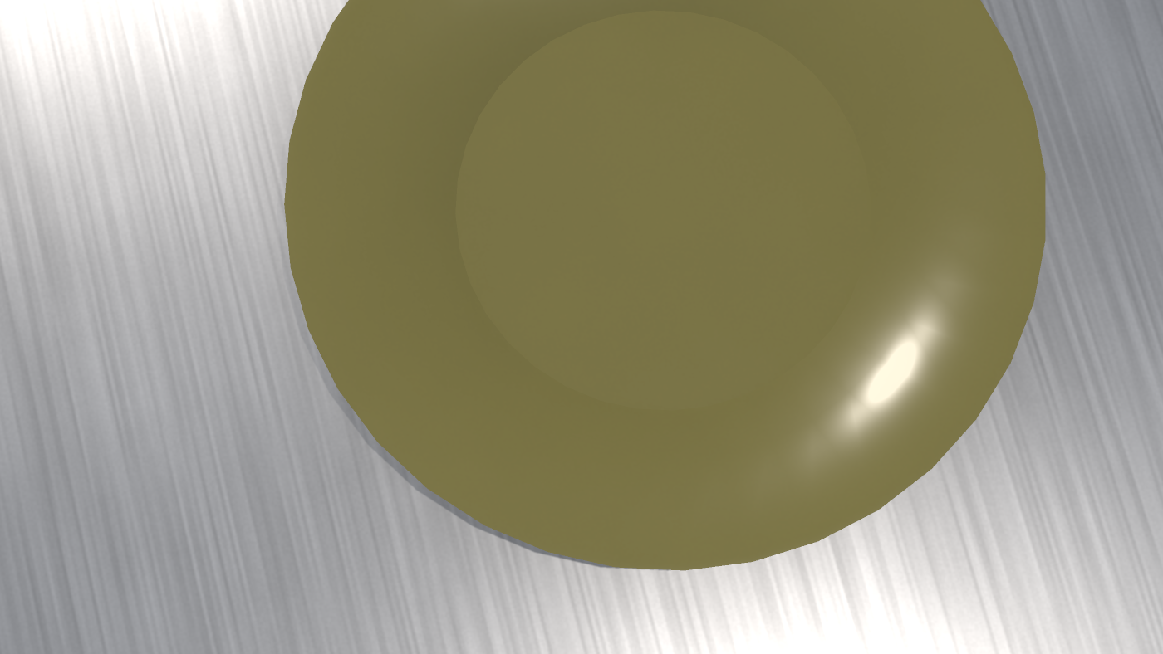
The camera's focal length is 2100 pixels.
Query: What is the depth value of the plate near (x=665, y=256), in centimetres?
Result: 42.9 cm
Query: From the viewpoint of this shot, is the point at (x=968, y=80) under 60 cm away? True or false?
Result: true
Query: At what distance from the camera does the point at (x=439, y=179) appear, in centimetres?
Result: 43.1 cm
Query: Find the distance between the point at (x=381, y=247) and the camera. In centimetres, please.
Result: 42.2 cm
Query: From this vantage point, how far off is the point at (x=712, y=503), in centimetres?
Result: 40.9 cm
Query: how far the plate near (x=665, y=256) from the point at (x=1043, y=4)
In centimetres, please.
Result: 9.8 cm
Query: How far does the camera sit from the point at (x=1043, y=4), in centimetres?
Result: 44.5 cm
